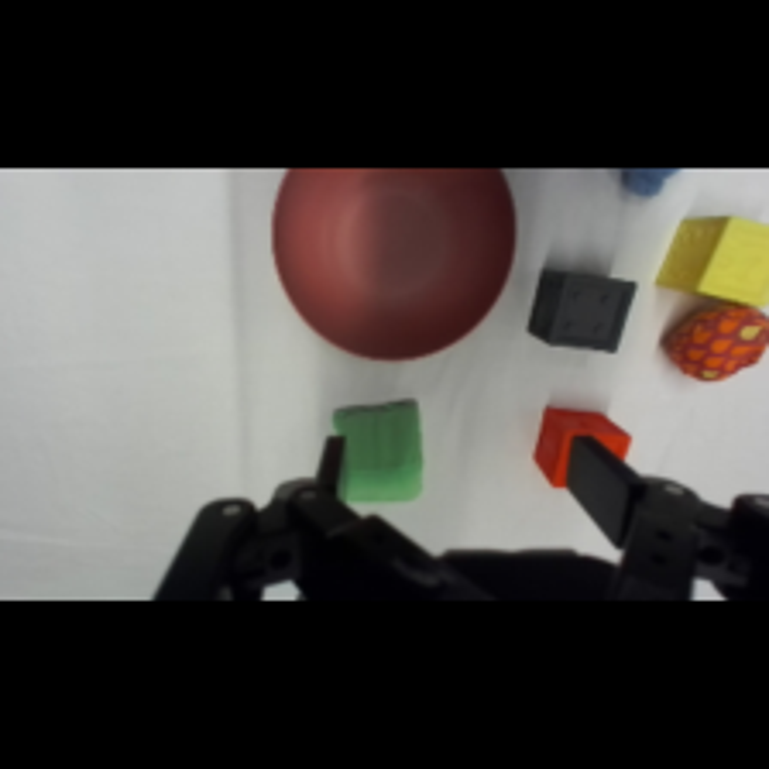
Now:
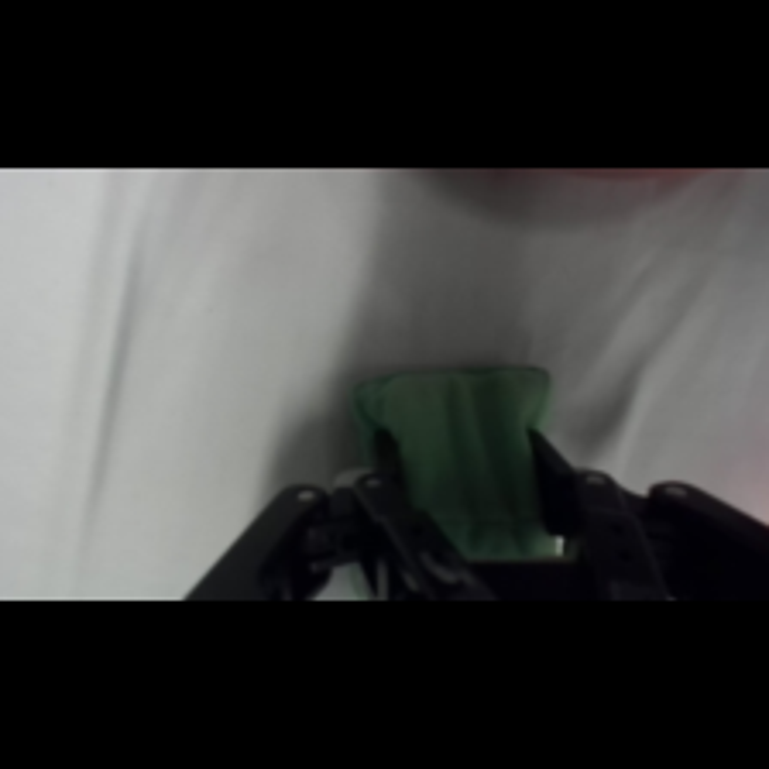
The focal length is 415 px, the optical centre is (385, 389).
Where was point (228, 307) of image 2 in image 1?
[279, 401]
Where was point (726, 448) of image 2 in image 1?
[504, 420]
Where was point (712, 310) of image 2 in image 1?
[483, 365]
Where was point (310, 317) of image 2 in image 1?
[313, 399]
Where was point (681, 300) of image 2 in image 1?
[468, 364]
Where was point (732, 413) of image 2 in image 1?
[504, 405]
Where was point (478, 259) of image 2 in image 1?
[376, 364]
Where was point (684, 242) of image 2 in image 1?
[464, 340]
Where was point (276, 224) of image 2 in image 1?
[291, 367]
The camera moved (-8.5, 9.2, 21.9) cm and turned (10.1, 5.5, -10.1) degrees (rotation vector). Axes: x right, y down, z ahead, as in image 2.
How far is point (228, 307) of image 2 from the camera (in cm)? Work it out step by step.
In image 1: (279, 401)
Lens distortion: small
With the camera's turn undone = (279, 401) rotated by (-10.1, -5.5, 10.1) degrees = (226, 453)
Shift in y = 453 - 307 = 146 px
Pixels from centre = 453 - 389 = 64 px
Depth = (focal length · move down - pixels from centre · move ahead) / shift = (415 · 9.2 - 64 · 21.9) / 146 = (3818 - 1401.6) / 146 = 2416.4 / 146 = 16.6 cm
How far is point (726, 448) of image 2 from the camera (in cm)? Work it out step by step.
In image 1: (504, 420)
Lens distortion: small
With the camera's turn undone = (504, 420) rotated by (-10.1, -5.5, 10.1) degrees = (451, 511)
Shift in x = 451 - 726 = -275 px
Pixels from centre = 451 - 385 = 66 px
Depth = (focal length · move right - pixels from centre · move ahead) / shift = (415 · (-8.5) - 66 · 21.9) / (-275) = (-3527.5 - 1445.4) / (-275) = -4972.9 / (-275) = 18.1 cm
